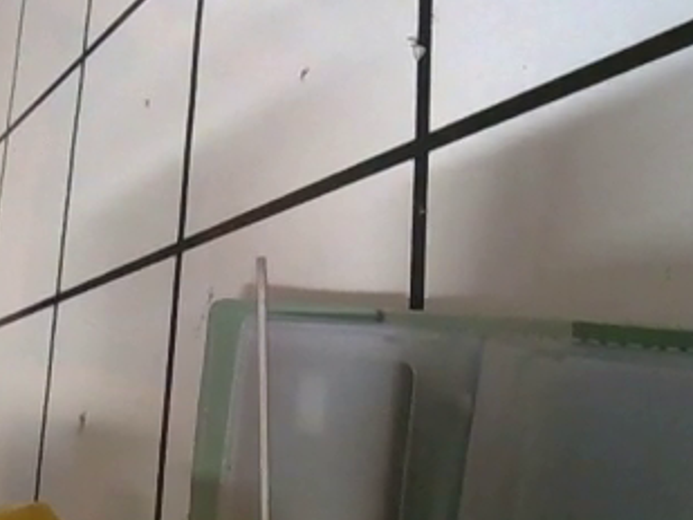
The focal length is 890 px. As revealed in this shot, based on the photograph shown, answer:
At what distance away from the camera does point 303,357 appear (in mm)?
174

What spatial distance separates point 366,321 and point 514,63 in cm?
5.4

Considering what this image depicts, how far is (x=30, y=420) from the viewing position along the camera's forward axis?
1.084 ft

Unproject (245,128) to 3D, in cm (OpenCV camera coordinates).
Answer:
(-2.7, -3.4, 23.5)

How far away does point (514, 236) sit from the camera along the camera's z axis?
0.503ft

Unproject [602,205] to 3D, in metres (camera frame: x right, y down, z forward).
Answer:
(0.038, -0.008, 0.141)

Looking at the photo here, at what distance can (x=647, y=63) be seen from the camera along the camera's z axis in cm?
14.0

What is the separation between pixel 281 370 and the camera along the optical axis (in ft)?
0.582

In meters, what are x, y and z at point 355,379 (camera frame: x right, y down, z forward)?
(0.001, 0.022, 0.161)

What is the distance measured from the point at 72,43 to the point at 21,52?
0.081m

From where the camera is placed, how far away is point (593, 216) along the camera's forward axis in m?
0.142

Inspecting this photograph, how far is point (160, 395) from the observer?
0.803 feet

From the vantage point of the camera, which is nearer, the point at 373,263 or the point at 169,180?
the point at 373,263

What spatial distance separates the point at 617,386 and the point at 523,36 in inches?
2.71

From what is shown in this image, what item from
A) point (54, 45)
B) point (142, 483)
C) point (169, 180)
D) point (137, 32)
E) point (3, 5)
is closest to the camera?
point (142, 483)

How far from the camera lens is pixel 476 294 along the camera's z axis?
15.7 cm

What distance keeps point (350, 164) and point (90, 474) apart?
0.475ft

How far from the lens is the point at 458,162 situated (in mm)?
168

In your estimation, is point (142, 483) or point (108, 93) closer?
point (142, 483)

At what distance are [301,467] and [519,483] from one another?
1.98 inches

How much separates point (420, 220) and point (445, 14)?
41 millimetres

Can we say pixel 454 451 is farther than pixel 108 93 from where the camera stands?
No

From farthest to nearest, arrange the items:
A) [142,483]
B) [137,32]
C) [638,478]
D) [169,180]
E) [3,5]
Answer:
[3,5]
[137,32]
[169,180]
[142,483]
[638,478]
